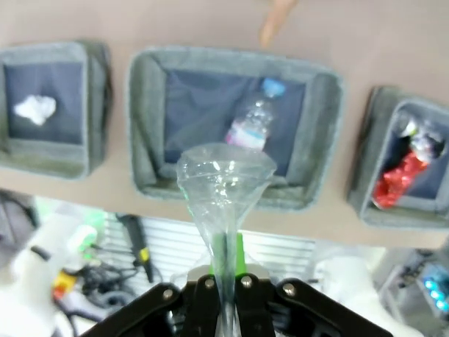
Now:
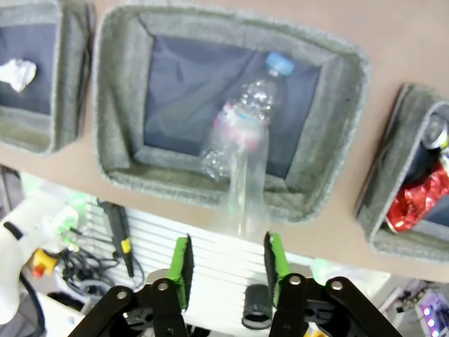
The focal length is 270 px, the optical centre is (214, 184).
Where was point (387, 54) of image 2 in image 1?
[358, 65]
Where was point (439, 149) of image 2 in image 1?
[408, 137]
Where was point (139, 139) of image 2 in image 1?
[161, 158]
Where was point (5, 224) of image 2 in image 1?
[32, 248]
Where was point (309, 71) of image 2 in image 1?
[296, 88]
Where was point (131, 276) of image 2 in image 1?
[151, 282]
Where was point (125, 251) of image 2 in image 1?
[144, 259]
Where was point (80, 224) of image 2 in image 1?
[99, 240]
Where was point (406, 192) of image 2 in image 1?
[385, 175]
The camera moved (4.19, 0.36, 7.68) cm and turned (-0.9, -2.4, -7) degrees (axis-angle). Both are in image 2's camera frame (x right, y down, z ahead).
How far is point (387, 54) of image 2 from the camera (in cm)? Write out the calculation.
Match in image 1: (358, 65)
Lens distortion: too large to triangulate
Estimated depth ≈ 26.8 cm
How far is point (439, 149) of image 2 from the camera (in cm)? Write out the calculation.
Match in image 1: (408, 137)
Lens distortion: too large to triangulate
Estimated depth ≈ 26.8 cm
